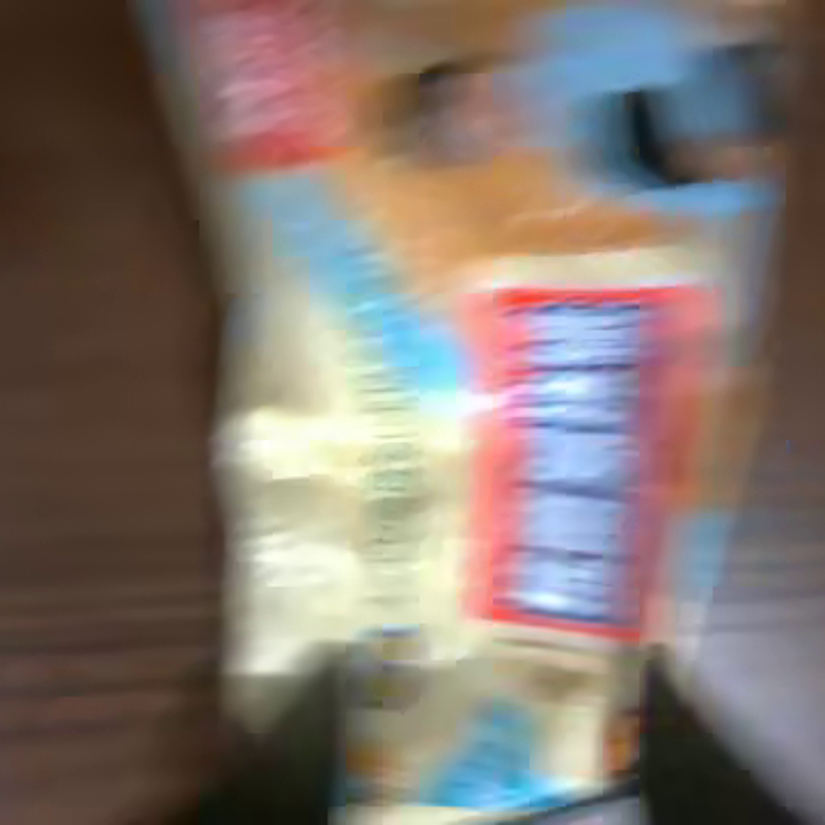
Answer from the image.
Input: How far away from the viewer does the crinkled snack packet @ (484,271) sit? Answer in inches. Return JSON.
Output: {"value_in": 6.2}
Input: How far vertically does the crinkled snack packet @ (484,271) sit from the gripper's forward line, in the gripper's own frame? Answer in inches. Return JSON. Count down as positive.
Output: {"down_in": -1.3}
